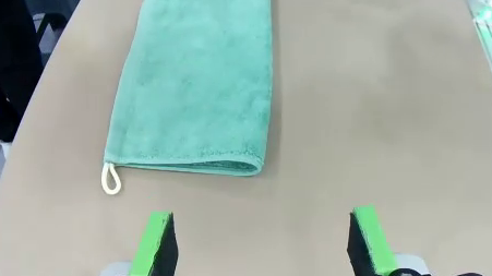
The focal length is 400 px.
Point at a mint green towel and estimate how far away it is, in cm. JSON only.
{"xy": [192, 106], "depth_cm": 42.4}
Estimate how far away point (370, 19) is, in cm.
53.2
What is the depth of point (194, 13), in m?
0.510
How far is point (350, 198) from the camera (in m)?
0.386
